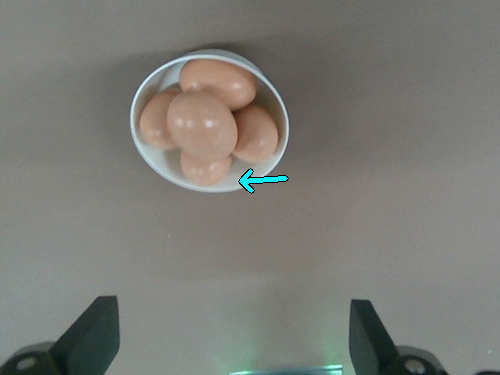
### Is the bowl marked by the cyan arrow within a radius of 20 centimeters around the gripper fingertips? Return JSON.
{"value": true}

